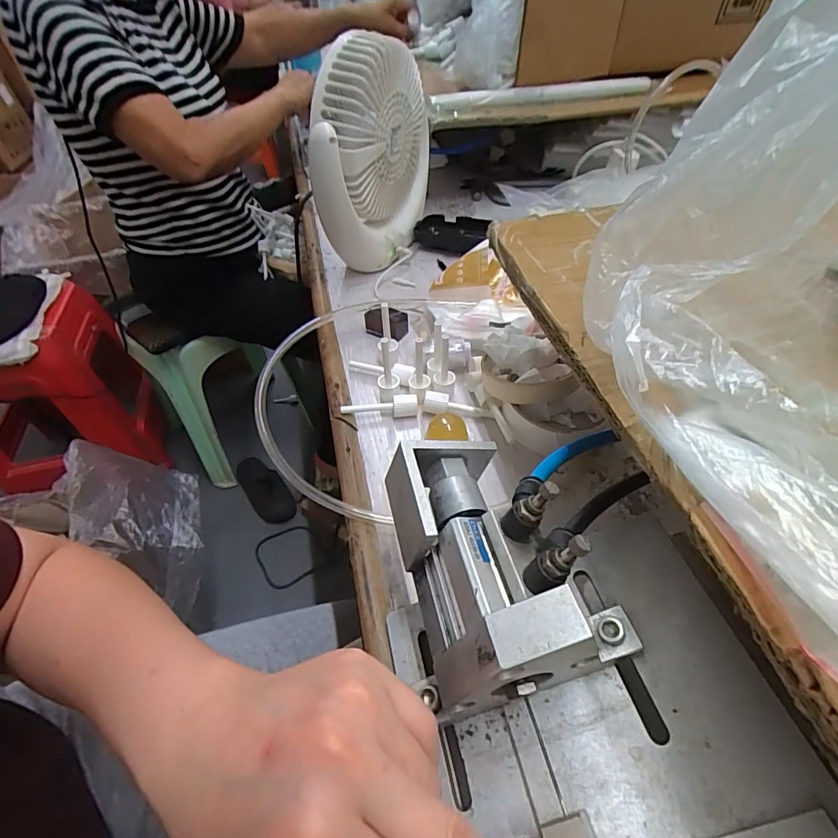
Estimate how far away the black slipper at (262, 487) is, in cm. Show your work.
Edge pixels: (244, 458), (287, 522)
Actual size across the view ≈ 19.3 cm
Size in pixels = √((287 - 244)² + (522 - 458)²) = 77 px
Focal length ≈ 460 px
Distance from the camera = focal length × actual size / size in pixels = 460 × 19.3 / 77 = 115.3 cm
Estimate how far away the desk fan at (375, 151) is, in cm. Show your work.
Edge pixels: (364, 30), (364, 273)
Actual size across the view ≈ 27.6 cm
Size in pixels = 273 - 30 = 243 px
Distance from the camera = focal length × actual size / size in pixels = 460 × 27.6 / 243 = 52.2 cm
